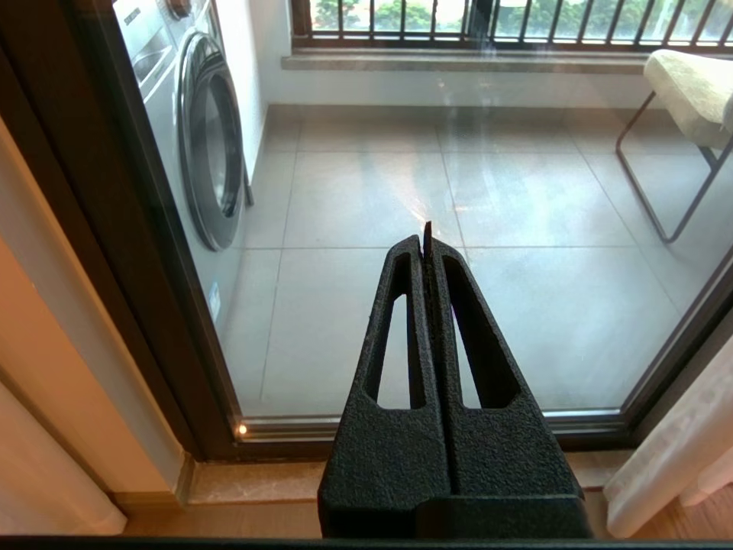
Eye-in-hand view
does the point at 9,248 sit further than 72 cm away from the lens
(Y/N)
N.

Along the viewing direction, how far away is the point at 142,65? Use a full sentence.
The distance from the camera to the point at 142,65 is 52.3 cm.

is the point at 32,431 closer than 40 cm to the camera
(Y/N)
N.

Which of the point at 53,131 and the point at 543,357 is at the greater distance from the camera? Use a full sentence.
Out of the point at 53,131 and the point at 543,357, the one further from the camera is the point at 543,357.

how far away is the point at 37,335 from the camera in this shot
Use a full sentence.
The depth at the point at 37,335 is 63.0 cm.

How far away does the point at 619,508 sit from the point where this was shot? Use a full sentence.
The distance between the camera and the point at 619,508 comes out to 94.4 cm.

